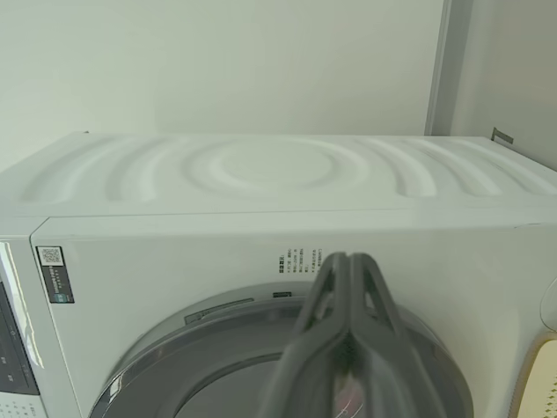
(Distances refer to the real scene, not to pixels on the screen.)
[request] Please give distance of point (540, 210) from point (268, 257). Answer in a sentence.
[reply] distance from point (540, 210) to point (268, 257) is roughly 11.2 in
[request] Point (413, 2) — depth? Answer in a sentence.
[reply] From the viewpoint of this photo, point (413, 2) is 32.2 in away.
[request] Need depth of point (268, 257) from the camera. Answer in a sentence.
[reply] The range from the camera to point (268, 257) is 16.4 in.
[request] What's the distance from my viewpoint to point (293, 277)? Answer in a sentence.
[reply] The range from the camera to point (293, 277) is 16.5 in.
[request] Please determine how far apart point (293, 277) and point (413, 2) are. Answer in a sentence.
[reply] The distance separating point (293, 277) and point (413, 2) is roughly 25.9 in.
